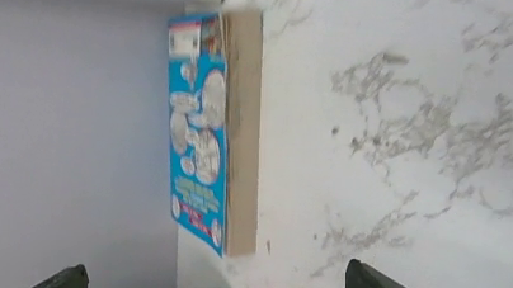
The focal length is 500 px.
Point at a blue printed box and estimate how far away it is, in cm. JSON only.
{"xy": [215, 47], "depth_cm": 39.3}
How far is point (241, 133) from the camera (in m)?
0.398
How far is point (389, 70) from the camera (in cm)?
28.2
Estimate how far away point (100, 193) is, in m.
0.506
